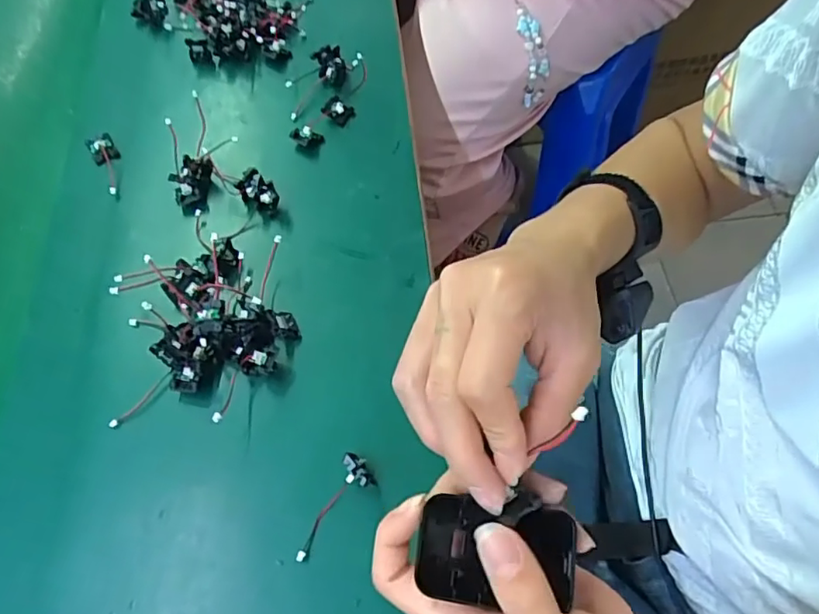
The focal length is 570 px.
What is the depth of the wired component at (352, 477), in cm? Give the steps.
Edge pixels: (355, 453), (302, 563)
Real size ≈ 7.2 cm
Size in pixels = √((355 - 302)² + (563 - 453)²) = 122 px
Distance from the camera = focal length × real size / size in pixels = 570 × 7.2 / 122 = 33.6 cm
